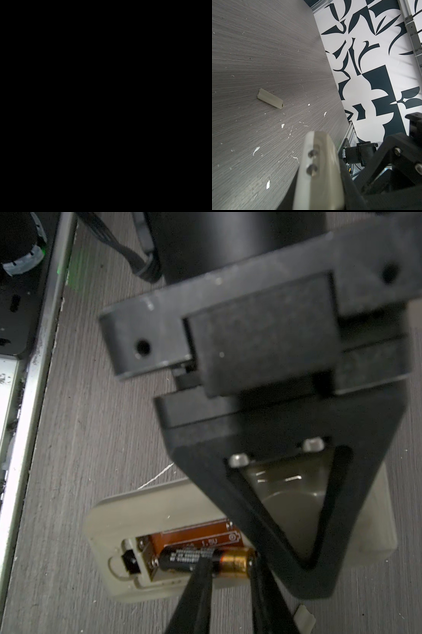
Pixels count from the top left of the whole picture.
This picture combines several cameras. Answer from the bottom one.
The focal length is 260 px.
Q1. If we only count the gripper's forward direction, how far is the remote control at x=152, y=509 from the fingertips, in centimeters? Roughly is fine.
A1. Approx. 2 cm.

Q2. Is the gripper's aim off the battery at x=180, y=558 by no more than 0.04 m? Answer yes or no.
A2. Yes.

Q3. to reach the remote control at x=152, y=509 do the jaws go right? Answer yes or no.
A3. No.

